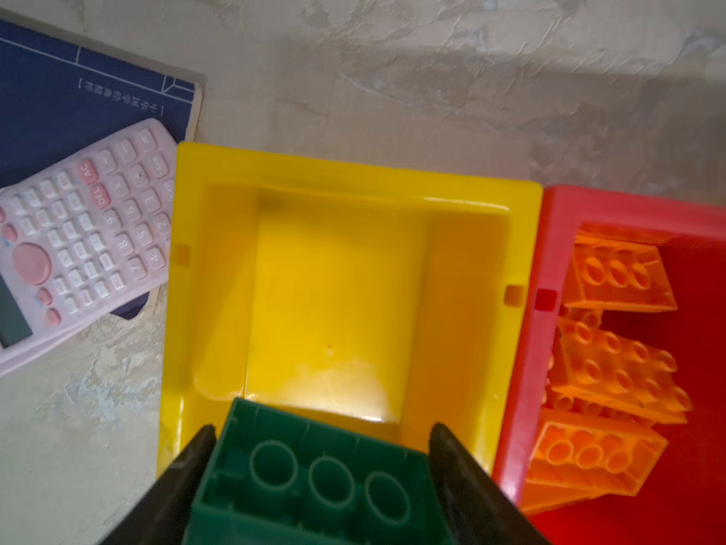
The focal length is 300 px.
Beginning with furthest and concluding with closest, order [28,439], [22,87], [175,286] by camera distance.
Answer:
[28,439] → [22,87] → [175,286]

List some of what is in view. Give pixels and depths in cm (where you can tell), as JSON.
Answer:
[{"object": "pink calculator", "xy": [44, 255], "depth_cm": 13.9}, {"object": "red bin", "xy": [534, 378], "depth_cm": 11.6}, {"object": "green brick", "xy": [312, 482]}]

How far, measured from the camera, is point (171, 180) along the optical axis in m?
0.145

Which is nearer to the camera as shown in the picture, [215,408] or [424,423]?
[215,408]

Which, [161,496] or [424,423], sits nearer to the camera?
[161,496]

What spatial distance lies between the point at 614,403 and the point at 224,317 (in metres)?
0.182

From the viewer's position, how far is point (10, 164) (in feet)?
0.475

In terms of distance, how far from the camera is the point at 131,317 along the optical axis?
0.518 feet

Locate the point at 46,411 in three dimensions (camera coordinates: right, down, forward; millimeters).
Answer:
(-210, 87, 177)

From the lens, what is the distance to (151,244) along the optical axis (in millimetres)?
148

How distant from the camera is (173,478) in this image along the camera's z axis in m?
0.066

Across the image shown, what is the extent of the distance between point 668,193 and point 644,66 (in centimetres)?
6.6

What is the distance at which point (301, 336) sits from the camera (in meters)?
0.184

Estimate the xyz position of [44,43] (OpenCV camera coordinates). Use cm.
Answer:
(-17.4, -11.7, 14.0)

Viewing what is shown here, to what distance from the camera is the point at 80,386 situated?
0.582 ft

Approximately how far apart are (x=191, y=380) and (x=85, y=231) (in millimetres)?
105

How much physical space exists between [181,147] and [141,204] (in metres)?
0.078

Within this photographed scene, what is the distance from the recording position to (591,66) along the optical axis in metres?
0.181
